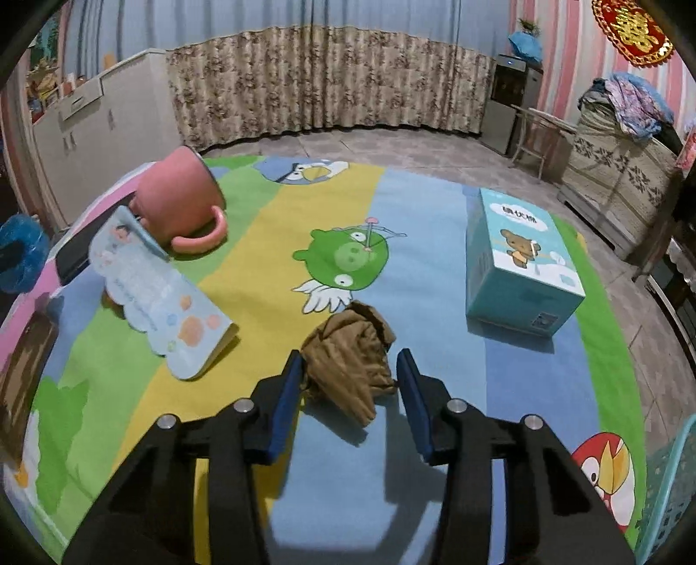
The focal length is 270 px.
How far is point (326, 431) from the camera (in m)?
0.11
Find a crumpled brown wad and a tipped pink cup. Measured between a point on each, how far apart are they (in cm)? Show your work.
Crumpled brown wad: pixel (353, 365), depth ≈ 10.8 cm
Tipped pink cup: pixel (183, 200), depth ≈ 17.5 cm
Difference in the image plane ≈ 16.6 cm
Depth difference = 17.5 - 10.8 = 6.7 cm
Total distance = √(difference in the image plane² + depth difference²) = √(16.6² + 6.7²) = 17.9 cm
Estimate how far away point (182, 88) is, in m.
1.24
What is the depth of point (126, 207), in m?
0.15
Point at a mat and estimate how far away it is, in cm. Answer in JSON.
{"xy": [413, 244], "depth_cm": 20.8}
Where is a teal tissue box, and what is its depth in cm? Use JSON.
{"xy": [518, 265], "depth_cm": 13.3}
